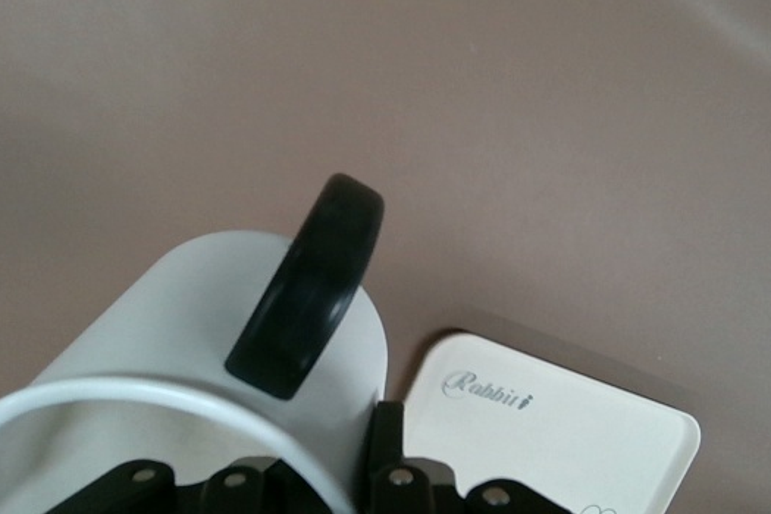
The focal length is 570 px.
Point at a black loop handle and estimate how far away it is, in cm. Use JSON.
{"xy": [307, 298], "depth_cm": 10.0}
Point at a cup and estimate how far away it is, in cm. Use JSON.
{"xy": [144, 388], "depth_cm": 10.2}
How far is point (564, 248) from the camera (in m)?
0.50
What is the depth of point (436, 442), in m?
0.50
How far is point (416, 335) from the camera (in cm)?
48.2
